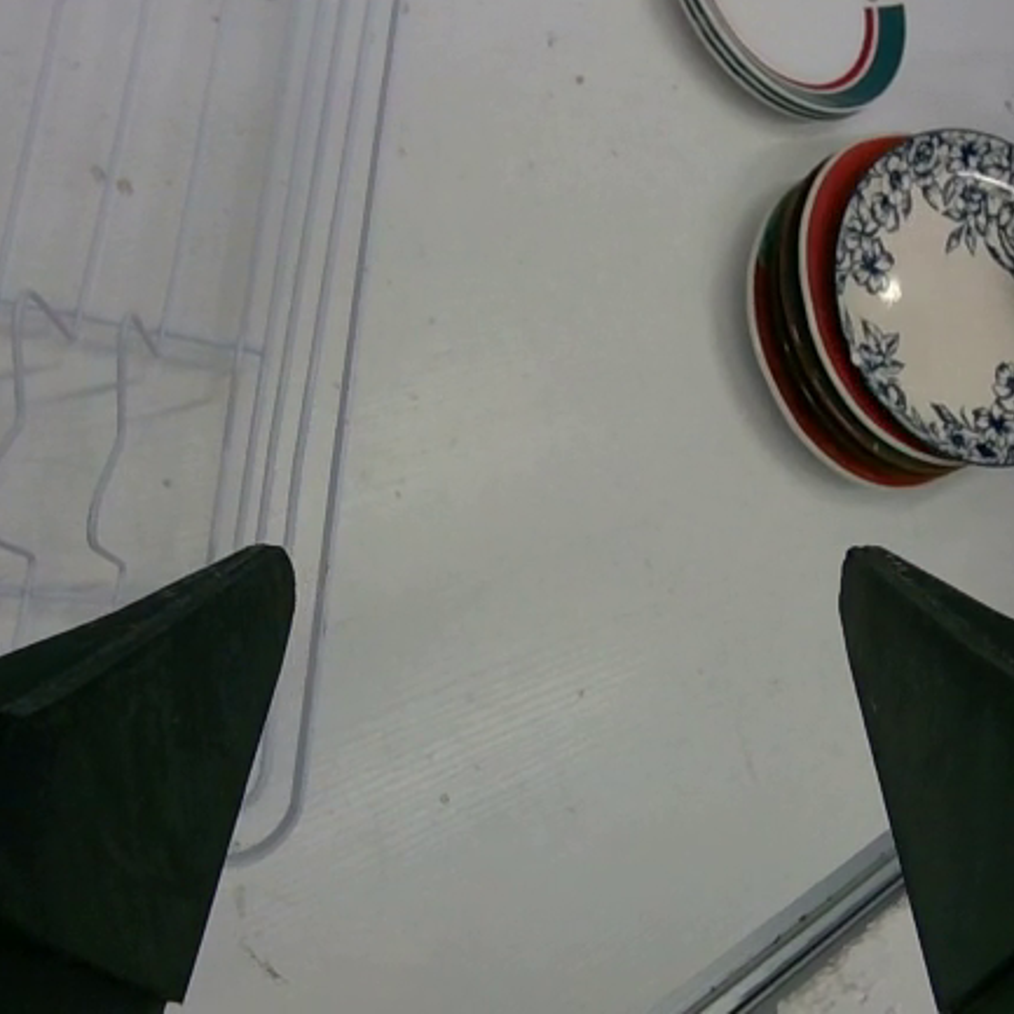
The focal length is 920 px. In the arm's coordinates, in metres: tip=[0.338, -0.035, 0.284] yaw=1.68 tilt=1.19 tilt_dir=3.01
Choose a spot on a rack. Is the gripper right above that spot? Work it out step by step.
Rack: at (115, 99)
Going straight down, the gripper lands at: (245, 638)
Gap right in the image ≈ -0.075 m
Gap up in the image ≈ 0.230 m
Image right, in the arm's axes = (cos(yaw), sin(yaw)) = (cos(1.68), sin(1.68)) = (-0.109, 0.994)
Image up, in the arm's axes = (-sin(yaw), cos(yaw)) = (-0.994, -0.109)
Move = gap right × image right + gap up × image up = -0.075 × (-0.109, 0.994) + 0.230 × (-0.994, -0.109) = (-0.220, -0.100) m
Goal = tip + move = (0.338, -0.035) + (-0.220, -0.100) = (0.118, -0.135) m
Length of the move = √((-0.220)² + (-0.100)²) = 0.242 m
Lined up (within 0.02 m)? 0.242 ≥ 0.02, so no
